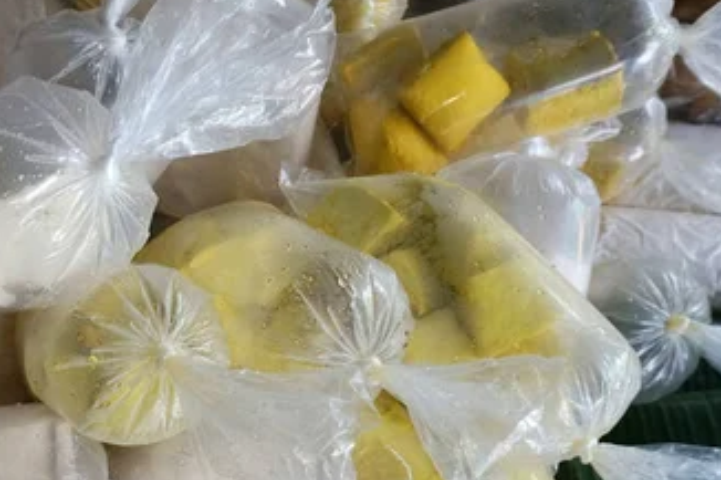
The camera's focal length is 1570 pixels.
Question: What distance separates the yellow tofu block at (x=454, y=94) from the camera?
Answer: approximately 79.7 cm

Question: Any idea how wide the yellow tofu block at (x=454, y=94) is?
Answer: approximately 5.3 cm

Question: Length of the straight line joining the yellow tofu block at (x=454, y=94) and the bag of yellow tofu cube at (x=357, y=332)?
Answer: approximately 17.6 cm

